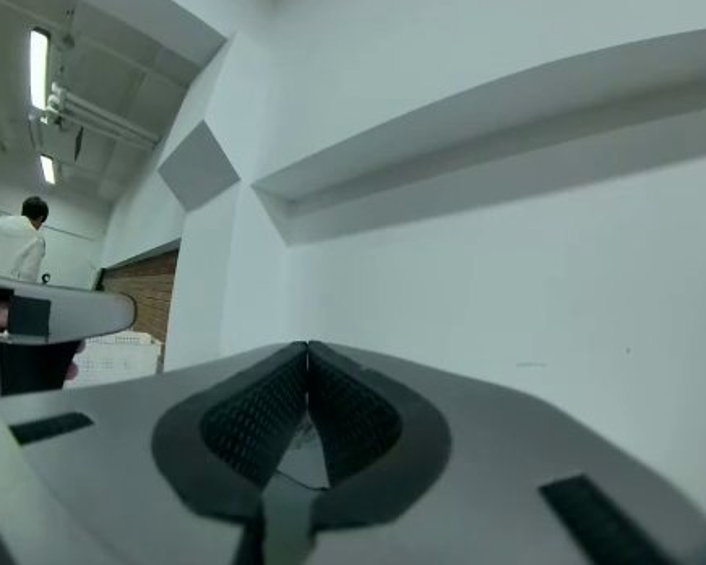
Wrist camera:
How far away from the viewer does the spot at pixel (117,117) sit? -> Looks like 138.2 cm.
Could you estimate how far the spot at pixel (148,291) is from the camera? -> It's roughly 144.7 cm from the lens.
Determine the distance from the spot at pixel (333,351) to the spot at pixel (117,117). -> Just about 307.9 cm.
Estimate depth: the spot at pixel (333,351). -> It's about 10.9 cm away.
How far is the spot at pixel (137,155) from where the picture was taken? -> Estimated at 226.7 cm.
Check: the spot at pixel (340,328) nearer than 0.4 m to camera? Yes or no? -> no
